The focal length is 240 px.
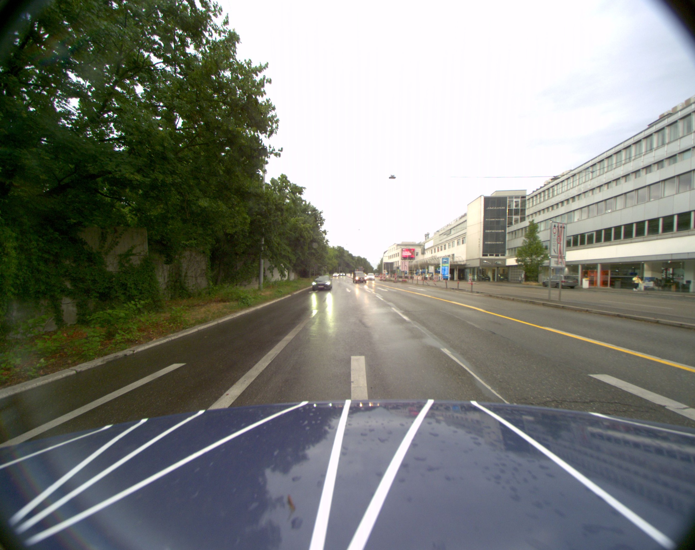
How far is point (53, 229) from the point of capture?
6608 mm

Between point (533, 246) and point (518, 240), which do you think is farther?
point (518, 240)

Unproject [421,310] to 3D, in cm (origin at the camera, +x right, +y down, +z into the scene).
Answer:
(308, 141, 1041)

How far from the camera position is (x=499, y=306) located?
11.3 metres

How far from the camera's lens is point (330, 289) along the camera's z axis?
2361cm

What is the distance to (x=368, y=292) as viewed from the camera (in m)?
19.9

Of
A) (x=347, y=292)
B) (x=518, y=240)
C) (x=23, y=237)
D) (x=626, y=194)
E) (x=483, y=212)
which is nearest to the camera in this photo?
(x=23, y=237)

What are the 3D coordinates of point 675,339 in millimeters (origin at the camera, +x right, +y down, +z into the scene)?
(7688, 1460, 5747)

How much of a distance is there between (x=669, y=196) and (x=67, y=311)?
42.0 m

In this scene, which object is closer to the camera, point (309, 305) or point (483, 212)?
point (309, 305)

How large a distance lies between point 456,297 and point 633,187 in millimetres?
28004

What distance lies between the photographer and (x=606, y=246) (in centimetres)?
2900

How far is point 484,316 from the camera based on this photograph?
8915mm

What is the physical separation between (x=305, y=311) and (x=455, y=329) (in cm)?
653

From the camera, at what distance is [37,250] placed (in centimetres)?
633

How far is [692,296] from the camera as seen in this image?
1966 centimetres

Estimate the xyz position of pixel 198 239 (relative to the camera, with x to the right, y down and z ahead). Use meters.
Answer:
(-5.12, -1.31, 8.31)

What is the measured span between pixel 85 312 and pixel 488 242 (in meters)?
61.0

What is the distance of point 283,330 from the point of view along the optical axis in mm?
7707

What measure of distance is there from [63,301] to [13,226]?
7.74ft

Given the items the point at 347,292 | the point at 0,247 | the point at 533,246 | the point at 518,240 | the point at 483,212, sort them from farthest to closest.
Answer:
the point at 483,212, the point at 518,240, the point at 533,246, the point at 347,292, the point at 0,247

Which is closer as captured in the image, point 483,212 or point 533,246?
point 533,246

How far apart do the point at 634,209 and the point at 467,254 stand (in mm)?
35666
